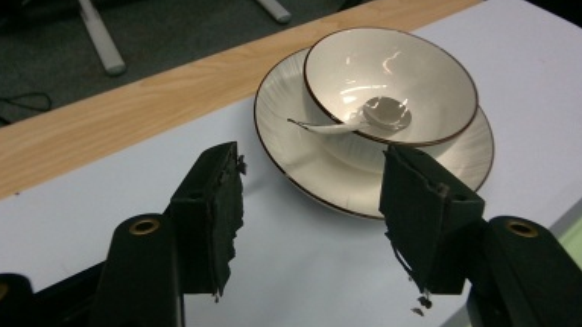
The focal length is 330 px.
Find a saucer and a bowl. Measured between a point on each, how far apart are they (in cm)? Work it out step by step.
Saucer: at (344, 186), depth ~ 23.6 cm
Bowl: at (366, 63), depth ~ 25.6 cm
Offset across the image ~ 9.7 cm
Depth offset = 25.6 - 23.6 = 2.0 cm
Distance = sqrt(offset across the image**2 + depth offset**2) = sqrt(9.7**2 + 2.0**2) = 9.9 cm
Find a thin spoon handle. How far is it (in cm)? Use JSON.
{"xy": [341, 128], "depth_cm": 18.9}
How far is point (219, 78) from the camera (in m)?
0.346
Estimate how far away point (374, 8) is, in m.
0.448
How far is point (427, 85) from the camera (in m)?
0.243
